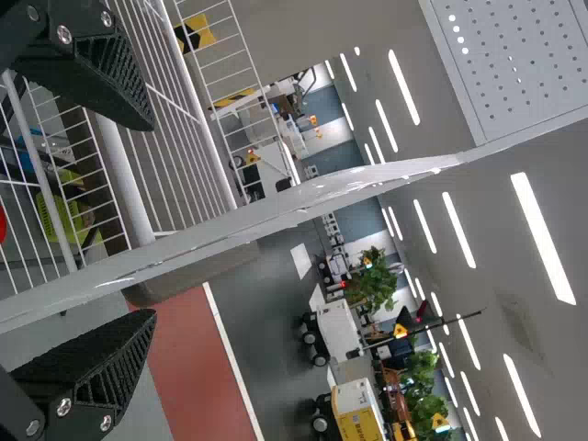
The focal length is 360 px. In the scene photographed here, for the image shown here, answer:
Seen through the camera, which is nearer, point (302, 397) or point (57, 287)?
point (57, 287)

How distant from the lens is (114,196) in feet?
1.76

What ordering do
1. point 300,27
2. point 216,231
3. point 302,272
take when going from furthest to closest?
point 302,272, point 300,27, point 216,231

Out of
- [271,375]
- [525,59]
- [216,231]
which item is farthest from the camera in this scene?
[271,375]

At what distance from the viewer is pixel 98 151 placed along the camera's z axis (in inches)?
21.47

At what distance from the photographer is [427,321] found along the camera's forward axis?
18.590 ft

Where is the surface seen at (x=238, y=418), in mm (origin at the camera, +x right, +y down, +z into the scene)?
(-394, 1324, 2372)

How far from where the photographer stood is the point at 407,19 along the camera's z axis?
212.3 cm

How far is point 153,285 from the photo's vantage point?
1.903 ft

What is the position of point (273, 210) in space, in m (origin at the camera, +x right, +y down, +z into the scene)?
(-0.017, -0.005, 0.245)

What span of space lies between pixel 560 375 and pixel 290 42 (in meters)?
4.59

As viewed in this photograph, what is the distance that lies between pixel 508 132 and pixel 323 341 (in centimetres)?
461.6

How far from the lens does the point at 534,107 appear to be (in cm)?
47.4

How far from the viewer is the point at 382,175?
0.28 meters

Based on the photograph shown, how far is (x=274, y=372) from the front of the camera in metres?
3.35

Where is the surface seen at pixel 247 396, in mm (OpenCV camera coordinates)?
(-367, 1299, 2620)

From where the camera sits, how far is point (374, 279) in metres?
8.76

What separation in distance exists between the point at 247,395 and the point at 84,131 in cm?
252.1

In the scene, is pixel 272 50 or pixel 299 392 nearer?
pixel 272 50

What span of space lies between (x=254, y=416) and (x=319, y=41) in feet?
8.35

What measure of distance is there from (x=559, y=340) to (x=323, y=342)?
2.63 meters

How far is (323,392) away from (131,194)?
5.16 metres

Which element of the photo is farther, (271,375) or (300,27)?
(271,375)
